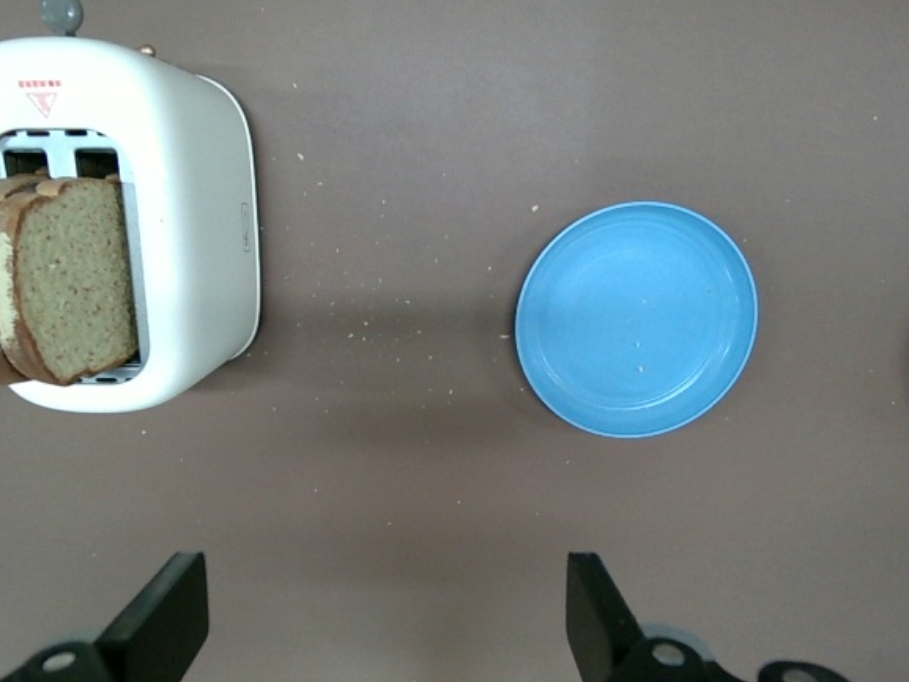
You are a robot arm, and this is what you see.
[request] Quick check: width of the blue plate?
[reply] 196 mm
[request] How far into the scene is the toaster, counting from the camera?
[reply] 337 mm
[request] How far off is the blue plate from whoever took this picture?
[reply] 515 mm
